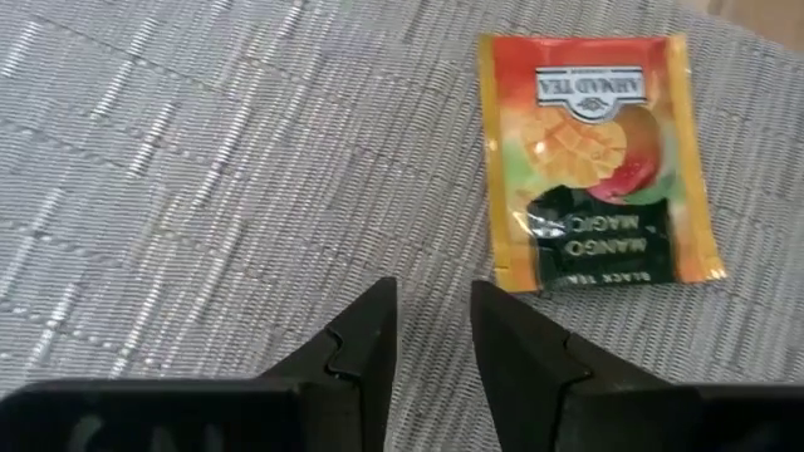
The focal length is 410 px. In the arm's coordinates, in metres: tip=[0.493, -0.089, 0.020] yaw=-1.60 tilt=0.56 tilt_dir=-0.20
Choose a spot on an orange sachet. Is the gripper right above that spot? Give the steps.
Orange sachet: pixel (597, 165)
Spot straight below the gripper: (439, 301)
Error right in the picture ≈ 0.046 m
Error up in the picture ≈ 0.039 m
Picture right, in the arm's axes = (cos(yaw), sin(yaw)) = (cos(-1.60), sin(-1.60)) = (-0.029, -1.000)
Picture up, in the arm's axes = (-sin(yaw), cos(yaw)) = (1.000, -0.029)
Move = error right × picture right + error up × picture up = 0.046 × (-0.029, -1.000) + 0.039 × (1.000, -0.029) = (0.038, -0.047) m
New position = tip + move = (0.493, -0.089) + (0.038, -0.047) = (0.531, -0.136) m
Length of the move = √(0.038² + (-0.047)²) = 0.060 m
Lined up (within 0.02 m)? 0.060 ≥ 0.02, so no
